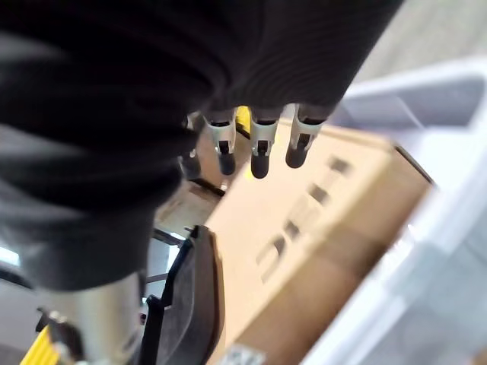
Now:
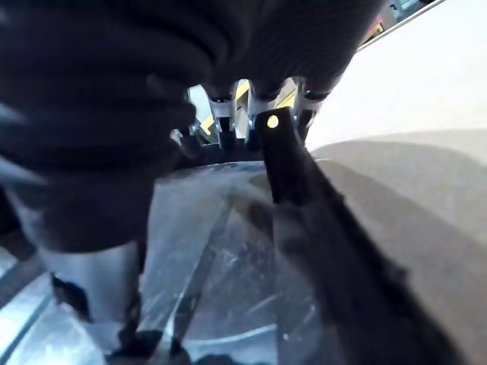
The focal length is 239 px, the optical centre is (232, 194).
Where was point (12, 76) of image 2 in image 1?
on the gripper
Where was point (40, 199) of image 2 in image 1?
on the gripper
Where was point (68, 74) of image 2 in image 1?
on the gripper
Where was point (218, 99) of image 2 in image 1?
on the gripper
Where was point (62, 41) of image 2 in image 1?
on the gripper
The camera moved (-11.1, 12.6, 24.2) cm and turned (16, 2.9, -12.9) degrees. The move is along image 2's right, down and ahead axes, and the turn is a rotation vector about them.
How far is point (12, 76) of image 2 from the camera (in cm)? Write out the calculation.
Match in image 1: it moves with the camera, so can't triangulate
Depth ≈ 4.2 cm
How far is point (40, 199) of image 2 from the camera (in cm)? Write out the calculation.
Match in image 1: it moves with the camera, so can't triangulate
Depth ≈ 5.4 cm
